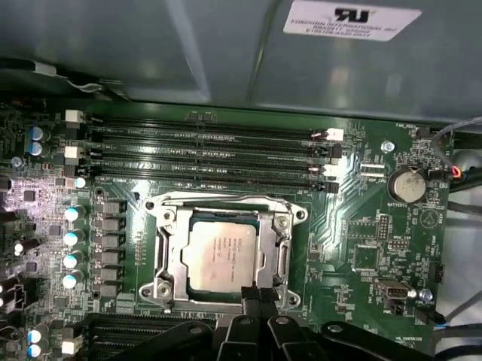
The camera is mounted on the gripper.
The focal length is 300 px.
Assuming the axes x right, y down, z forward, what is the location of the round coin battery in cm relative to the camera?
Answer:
(10.3, 0.0, 18.3)
